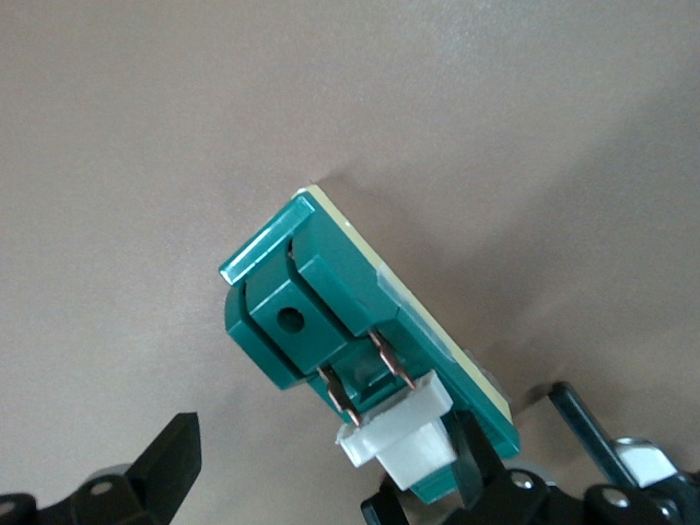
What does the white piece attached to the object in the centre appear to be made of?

Plastic

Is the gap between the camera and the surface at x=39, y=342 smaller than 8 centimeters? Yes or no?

No

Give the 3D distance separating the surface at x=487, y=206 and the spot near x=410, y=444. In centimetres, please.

8.6 centimeters

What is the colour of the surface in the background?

Greyish beige

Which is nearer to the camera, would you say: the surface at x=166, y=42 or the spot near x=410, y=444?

The spot near x=410, y=444

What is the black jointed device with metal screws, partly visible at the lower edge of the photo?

Gripper

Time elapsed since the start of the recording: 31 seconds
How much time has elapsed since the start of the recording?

31 seconds

